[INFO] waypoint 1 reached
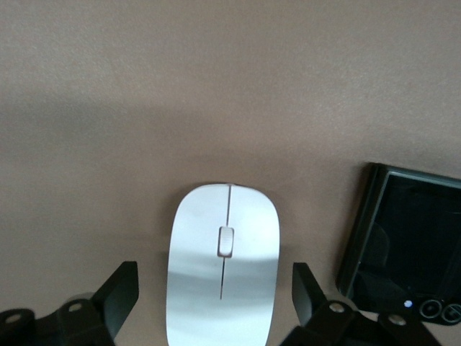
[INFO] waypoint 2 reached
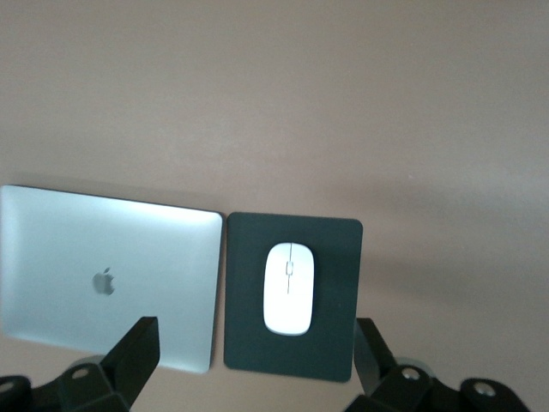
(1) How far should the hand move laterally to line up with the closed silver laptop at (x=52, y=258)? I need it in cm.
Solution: left: 28.4
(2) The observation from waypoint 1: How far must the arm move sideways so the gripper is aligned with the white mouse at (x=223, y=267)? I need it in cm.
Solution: right: 0.6
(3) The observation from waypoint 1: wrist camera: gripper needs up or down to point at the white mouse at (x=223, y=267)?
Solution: up
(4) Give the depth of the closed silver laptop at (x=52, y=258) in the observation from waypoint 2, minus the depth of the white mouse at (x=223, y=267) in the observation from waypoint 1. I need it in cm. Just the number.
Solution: 29.4
